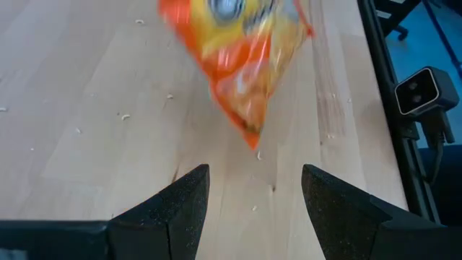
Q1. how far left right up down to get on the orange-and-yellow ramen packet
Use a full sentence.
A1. Pointing the fingers straight at the orange-and-yellow ramen packet calls for a shift of 0.4 cm left and 6.2 cm up.

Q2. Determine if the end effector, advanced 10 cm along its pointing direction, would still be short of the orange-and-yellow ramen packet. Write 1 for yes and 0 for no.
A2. 0

